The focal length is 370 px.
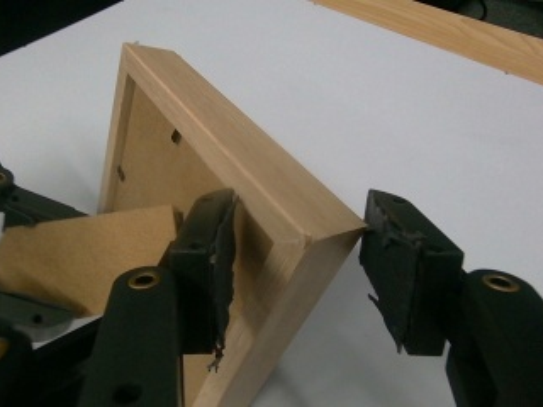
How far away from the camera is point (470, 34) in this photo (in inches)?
14.17

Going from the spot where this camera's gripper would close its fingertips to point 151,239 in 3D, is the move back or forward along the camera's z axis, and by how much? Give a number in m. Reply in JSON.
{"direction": "forward", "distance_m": 0.021}

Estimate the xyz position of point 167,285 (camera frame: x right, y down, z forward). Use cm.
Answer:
(-1.9, 1.5, 6.5)

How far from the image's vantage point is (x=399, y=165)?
0.243 meters

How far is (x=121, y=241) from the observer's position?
137mm

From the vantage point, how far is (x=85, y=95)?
328mm

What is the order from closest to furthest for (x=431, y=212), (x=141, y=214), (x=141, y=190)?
(x=141, y=214), (x=141, y=190), (x=431, y=212)

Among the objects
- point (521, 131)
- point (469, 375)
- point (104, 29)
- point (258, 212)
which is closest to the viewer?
point (469, 375)

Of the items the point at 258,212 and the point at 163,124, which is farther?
the point at 163,124

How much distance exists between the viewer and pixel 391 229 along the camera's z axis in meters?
0.082

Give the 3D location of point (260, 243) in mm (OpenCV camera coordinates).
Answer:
(-3, 10, 92)

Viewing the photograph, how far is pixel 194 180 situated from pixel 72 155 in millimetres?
198

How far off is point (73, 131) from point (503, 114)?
0.328m

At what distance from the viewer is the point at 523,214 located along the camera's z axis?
8.38 inches

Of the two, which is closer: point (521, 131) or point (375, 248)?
point (375, 248)

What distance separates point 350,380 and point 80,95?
319mm

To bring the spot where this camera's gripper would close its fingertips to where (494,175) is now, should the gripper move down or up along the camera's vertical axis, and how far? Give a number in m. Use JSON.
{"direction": "up", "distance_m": 0.024}

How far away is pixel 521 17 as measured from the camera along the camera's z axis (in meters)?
1.428

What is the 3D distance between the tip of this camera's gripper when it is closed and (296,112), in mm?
189

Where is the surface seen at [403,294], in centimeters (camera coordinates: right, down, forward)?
(2.7, 1.9, 7.6)

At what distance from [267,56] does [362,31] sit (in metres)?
0.093

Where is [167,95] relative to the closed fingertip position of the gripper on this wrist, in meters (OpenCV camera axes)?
(-0.043, -0.044, 0.016)

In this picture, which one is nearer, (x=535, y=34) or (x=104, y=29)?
(x=104, y=29)

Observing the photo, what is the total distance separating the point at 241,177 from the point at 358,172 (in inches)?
6.40

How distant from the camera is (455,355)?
0.068 meters

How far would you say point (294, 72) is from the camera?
0.318 m

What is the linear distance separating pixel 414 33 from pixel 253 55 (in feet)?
0.548
